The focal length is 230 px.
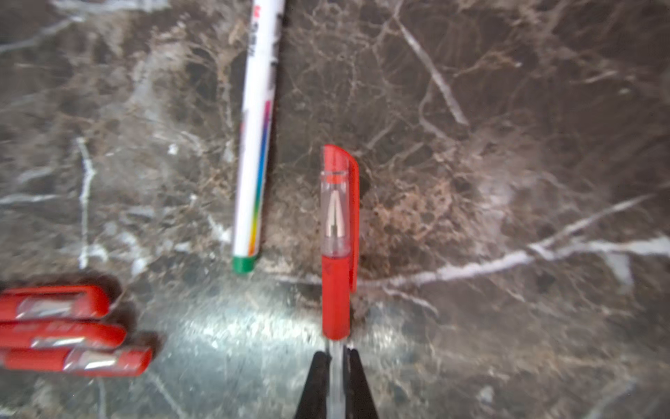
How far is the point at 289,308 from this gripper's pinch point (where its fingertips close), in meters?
0.024

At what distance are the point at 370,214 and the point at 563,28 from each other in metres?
0.094

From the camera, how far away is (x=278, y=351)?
11.0 cm

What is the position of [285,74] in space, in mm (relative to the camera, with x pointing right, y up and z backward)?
(-19, 49, -92)

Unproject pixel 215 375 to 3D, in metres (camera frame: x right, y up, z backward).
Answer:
(-0.057, -0.076, -0.114)

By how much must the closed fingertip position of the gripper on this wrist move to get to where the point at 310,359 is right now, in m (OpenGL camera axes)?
(-0.009, -0.015, -0.016)

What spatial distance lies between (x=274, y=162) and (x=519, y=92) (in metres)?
0.098

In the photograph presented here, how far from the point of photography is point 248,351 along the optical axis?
0.365ft

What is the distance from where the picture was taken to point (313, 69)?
0.299 feet

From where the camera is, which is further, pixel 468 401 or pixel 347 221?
pixel 468 401

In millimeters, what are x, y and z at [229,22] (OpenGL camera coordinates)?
(-40, 67, -90)

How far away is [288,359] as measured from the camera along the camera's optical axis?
11.1cm

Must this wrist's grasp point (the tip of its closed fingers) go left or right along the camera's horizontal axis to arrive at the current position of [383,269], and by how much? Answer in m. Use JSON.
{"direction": "right", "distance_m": 0.023}

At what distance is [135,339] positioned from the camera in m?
0.114

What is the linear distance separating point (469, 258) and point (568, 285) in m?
0.043

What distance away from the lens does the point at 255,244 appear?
0.313 ft

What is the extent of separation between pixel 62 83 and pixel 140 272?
0.080 meters

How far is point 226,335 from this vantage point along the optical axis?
0.111m

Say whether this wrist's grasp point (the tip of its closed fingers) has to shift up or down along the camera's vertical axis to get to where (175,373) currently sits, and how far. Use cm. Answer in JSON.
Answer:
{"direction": "down", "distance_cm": 2.5}

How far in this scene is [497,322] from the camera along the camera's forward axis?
0.104m

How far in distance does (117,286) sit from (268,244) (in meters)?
0.076

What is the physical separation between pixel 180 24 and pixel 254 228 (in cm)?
7.9

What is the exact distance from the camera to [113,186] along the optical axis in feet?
0.336
